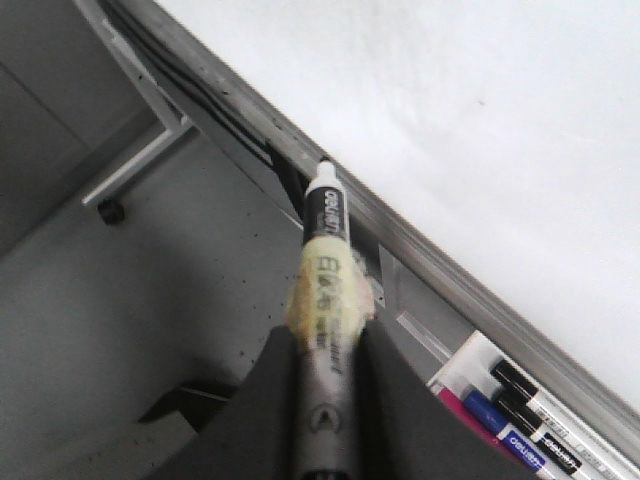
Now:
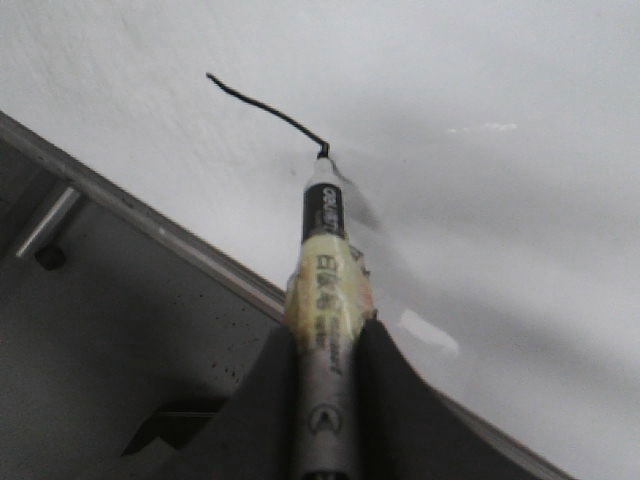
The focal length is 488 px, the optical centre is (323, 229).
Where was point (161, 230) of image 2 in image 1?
[306, 154]
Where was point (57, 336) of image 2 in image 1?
[99, 288]
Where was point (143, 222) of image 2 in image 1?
[289, 144]
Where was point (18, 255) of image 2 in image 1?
[83, 202]
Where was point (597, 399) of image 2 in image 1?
out of view
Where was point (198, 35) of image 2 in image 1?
out of view
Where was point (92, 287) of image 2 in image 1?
[143, 249]
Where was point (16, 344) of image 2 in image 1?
[59, 286]
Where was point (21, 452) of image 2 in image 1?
[36, 391]
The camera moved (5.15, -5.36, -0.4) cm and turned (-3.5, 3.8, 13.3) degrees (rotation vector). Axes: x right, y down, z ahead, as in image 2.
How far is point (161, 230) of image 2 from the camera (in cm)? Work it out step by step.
Match in image 1: (306, 154)
Lens distortion: small
With the camera's turn undone = (306, 154) rotated by (3.5, -3.8, -13.3) degrees = (253, 133)
Shift in y = 133 - 230 = -97 px
Pixels from centre = 133 - 229 = -96 px
Depth = (focal length × move down - pixels from centre × move ahead) / shift = (488 × (-5.36) - (-96) × (-0.4)) / (-97) = (-2615.68 - 38.4) / (-97) = -2654.08 / (-97) = 27.4 cm
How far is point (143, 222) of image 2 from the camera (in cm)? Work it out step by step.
Match in image 1: (289, 144)
Lens distortion: small
With the camera's turn undone = (289, 144) rotated by (3.5, -3.8, -13.3) degrees = (233, 127)
Shift in y = 127 - 222 = -95 px
Pixels from centre = 127 - 229 = -102 px
Depth = (focal length × move down - pixels from centre × move ahead) / shift = (488 × (-5.36) - (-102) × (-0.4)) / (-95) = (-2615.68 - 40.8) / (-95) = -2656.48 / (-95) = 28.0 cm
